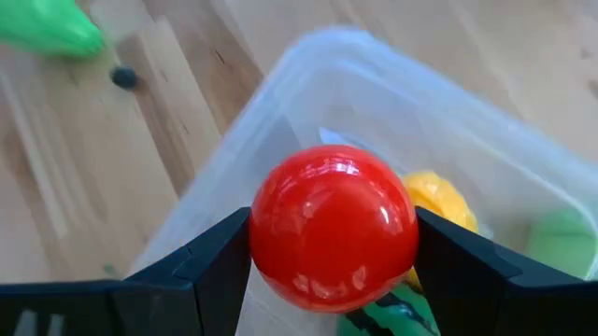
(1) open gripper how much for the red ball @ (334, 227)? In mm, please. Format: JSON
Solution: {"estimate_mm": 51}
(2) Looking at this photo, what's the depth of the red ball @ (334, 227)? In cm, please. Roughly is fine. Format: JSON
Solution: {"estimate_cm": 8}
